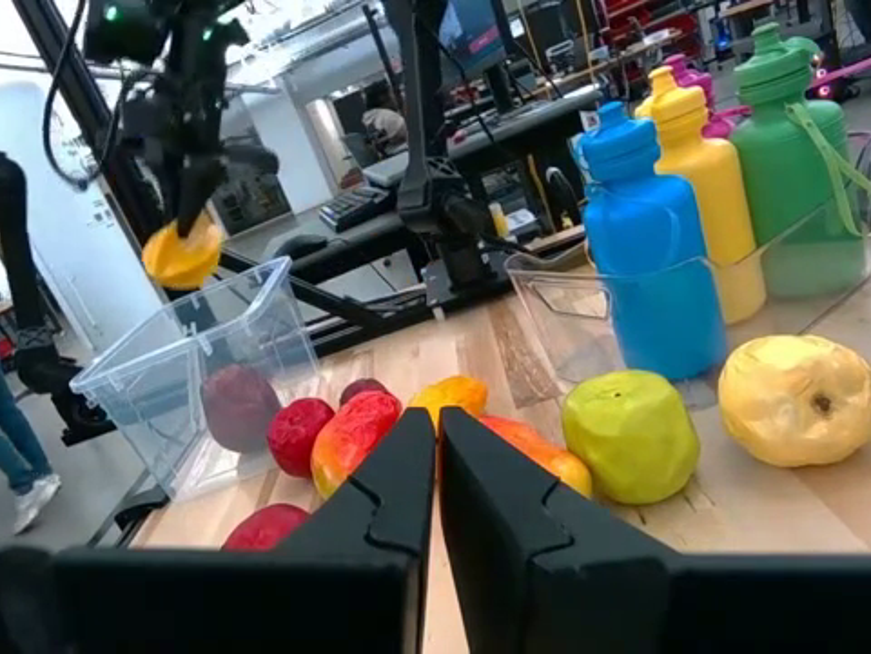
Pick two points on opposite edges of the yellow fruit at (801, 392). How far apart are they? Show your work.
Actual span ≈ 6.5 cm
Edge pixels: (801, 336), (801, 465)
Apparent span = 465 - 336 = 129 px
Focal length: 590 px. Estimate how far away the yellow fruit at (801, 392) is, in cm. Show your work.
Distance = focal length * actual span / apparent span = 590 * 6.5 / 129 = 29.7 cm
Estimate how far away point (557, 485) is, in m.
0.072
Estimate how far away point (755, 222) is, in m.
0.438
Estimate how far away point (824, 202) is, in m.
0.408
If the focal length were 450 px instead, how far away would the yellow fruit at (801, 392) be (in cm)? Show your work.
Distance = focal length * actual span / apparent span = 450 * 6.5 / 129 = 22.7 cm
